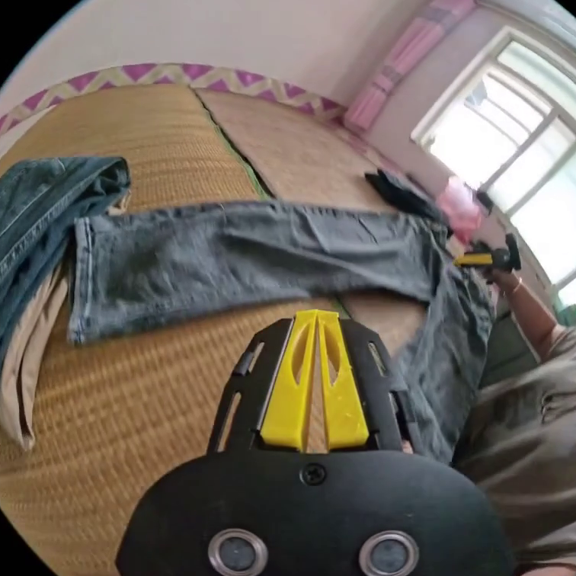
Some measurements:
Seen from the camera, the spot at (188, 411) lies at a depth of 269 millimeters.
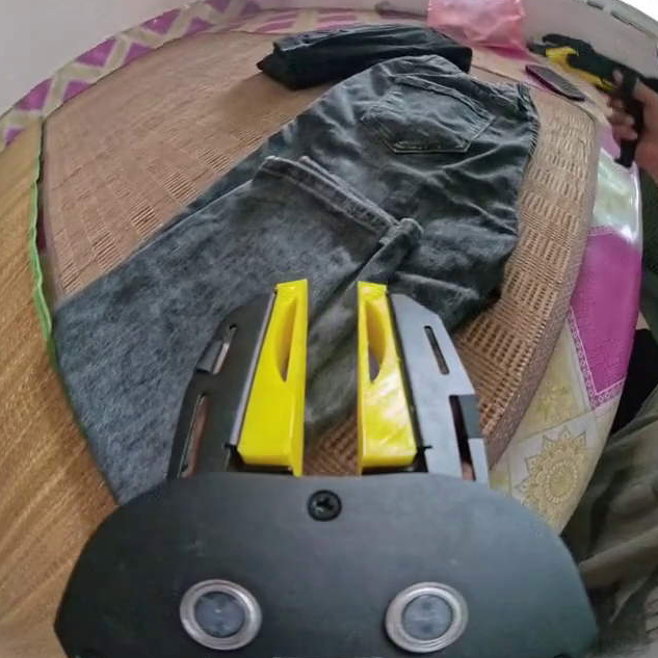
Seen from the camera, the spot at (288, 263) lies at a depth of 397 millimeters.
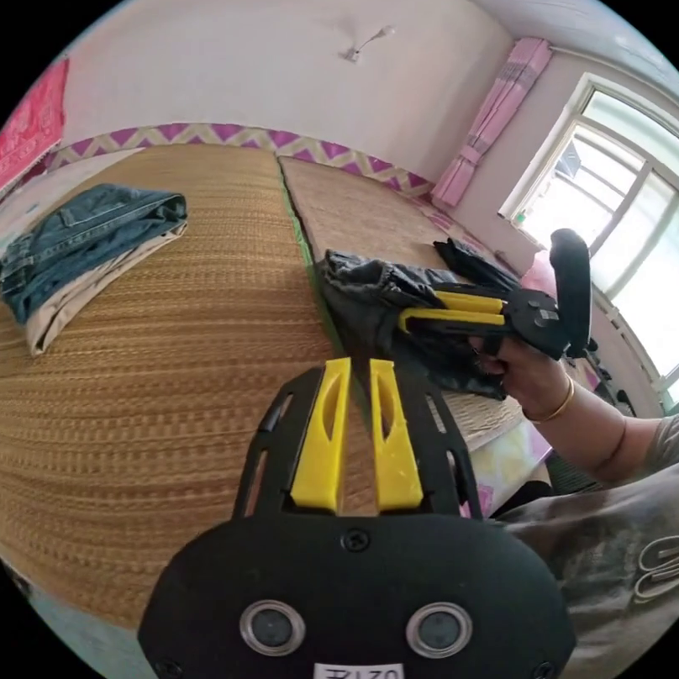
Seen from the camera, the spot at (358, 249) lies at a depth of 926 millimeters.
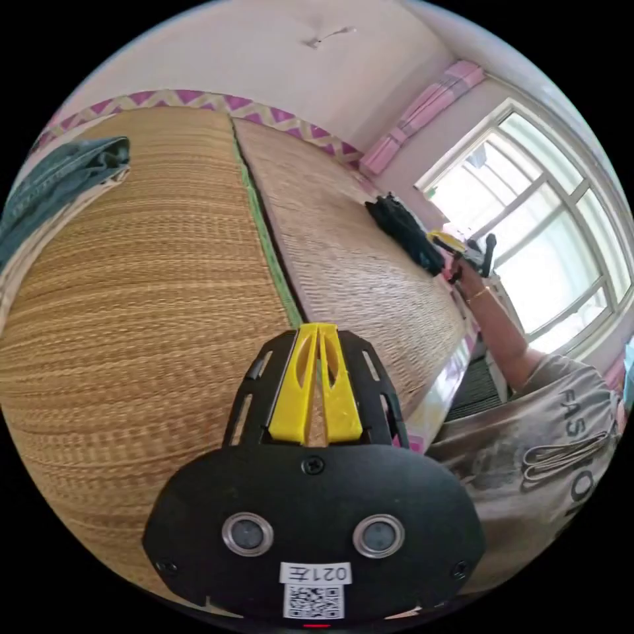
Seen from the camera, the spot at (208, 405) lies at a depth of 199 millimeters.
